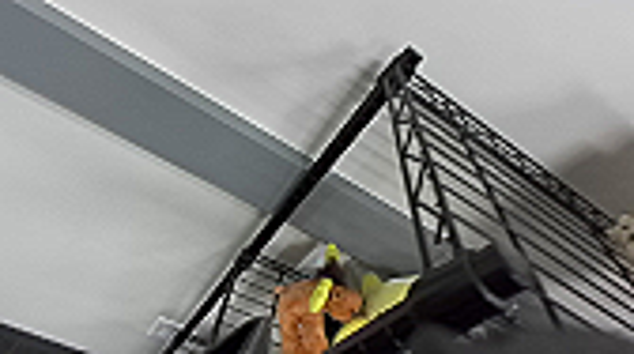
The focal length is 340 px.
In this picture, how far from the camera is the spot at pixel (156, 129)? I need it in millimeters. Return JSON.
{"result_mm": 549}
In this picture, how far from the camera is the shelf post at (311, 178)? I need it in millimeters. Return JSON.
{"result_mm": 539}
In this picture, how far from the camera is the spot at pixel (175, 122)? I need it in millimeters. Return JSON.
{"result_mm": 538}
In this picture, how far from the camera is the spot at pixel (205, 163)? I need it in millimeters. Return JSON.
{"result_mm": 578}
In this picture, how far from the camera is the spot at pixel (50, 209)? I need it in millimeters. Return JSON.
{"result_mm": 724}
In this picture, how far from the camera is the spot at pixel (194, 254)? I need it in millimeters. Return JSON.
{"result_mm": 767}
